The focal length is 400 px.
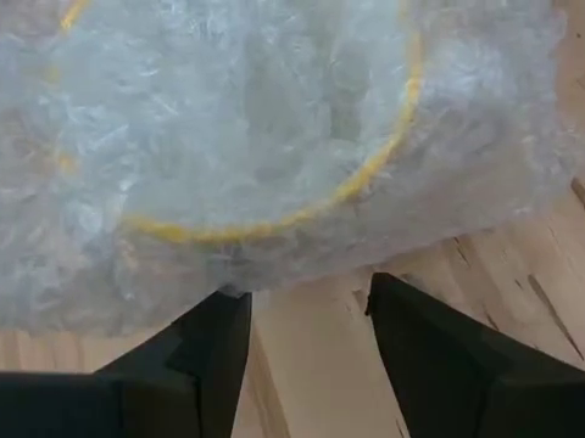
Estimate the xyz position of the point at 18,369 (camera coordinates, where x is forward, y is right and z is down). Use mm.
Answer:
(181, -131, 72)

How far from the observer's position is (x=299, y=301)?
174 mm

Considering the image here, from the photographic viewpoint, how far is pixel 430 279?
17.2 centimetres

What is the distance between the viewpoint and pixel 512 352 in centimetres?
6.5

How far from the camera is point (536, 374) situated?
0.059m

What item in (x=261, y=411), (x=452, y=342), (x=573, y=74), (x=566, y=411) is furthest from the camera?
(x=573, y=74)

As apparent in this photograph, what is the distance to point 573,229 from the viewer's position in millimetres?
174

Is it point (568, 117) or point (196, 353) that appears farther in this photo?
point (568, 117)

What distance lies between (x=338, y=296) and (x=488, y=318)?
0.061 m

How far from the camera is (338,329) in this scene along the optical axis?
170mm

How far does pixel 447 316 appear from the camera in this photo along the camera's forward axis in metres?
0.079

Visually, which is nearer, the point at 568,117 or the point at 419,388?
the point at 419,388

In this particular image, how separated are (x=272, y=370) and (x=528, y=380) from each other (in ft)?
0.412

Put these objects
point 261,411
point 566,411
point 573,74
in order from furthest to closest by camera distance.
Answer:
point 573,74 → point 261,411 → point 566,411

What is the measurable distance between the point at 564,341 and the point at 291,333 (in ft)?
0.357

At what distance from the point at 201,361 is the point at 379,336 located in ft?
0.177

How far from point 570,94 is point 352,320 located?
0.149 meters

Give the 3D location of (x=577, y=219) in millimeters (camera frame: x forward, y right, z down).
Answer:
(175, 122, 0)

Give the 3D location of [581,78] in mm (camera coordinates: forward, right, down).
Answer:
(195, 138, -67)

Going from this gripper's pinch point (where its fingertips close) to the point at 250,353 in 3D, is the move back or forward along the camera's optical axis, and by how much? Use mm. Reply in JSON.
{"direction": "forward", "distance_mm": 60}

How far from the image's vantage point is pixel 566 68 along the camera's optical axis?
0.197m

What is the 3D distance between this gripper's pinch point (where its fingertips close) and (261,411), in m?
0.082

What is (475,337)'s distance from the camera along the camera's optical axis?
7.0 centimetres

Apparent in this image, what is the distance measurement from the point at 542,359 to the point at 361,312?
0.358ft

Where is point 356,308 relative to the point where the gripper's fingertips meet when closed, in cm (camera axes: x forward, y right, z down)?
(6.2, 2.2, 1.9)

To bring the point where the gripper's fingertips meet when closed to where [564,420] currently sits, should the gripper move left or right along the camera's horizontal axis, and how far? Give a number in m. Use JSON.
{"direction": "right", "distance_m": 0.026}

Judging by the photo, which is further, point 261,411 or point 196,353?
point 261,411
